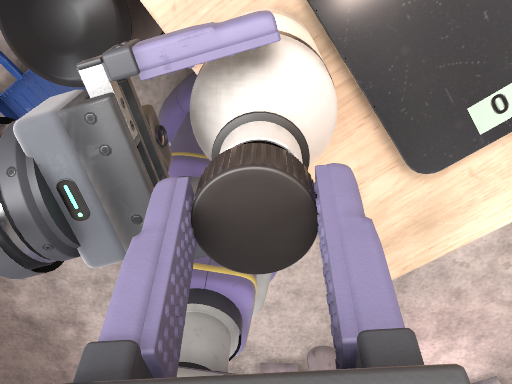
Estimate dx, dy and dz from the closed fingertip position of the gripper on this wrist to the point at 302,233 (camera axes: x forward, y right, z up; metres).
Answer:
(-0.008, 0.013, -0.012)

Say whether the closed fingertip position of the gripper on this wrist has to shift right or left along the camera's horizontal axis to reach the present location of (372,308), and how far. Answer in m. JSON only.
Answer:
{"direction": "right", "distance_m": 0.023}

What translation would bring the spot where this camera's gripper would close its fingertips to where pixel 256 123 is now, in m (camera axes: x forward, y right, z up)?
(0.021, 0.001, 0.024)

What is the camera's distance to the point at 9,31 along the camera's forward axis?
806 mm

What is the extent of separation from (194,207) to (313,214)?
0.106 feet

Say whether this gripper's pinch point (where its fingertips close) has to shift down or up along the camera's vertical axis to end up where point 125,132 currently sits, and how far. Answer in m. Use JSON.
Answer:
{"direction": "up", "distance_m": 0.022}

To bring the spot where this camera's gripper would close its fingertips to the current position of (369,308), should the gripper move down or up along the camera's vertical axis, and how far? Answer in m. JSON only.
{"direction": "down", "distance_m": 0.023}

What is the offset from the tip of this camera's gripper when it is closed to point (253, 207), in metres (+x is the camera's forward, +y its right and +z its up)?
(-0.012, 0.000, -0.004)

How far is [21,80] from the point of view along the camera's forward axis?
1.225 meters

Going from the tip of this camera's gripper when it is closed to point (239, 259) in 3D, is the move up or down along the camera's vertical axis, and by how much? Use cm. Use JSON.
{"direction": "down", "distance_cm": 1.9}

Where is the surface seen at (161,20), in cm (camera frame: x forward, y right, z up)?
(31.2, -6.7, 12.1)

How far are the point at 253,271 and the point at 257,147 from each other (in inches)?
1.42

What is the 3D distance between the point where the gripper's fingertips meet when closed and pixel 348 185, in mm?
29

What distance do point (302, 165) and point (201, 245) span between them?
0.121 feet

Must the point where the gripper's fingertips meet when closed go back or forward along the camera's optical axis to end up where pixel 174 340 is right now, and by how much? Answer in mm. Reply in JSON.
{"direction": "back", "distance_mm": 34}

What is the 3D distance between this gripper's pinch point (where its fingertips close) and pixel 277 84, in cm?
6.0

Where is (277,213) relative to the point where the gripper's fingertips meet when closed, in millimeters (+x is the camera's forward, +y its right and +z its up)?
(-11, 6, -6)

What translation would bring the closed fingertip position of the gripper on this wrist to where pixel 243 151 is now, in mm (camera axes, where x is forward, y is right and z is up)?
(-9, -3, 11)

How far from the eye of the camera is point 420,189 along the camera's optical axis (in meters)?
0.367

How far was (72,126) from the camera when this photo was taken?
162mm
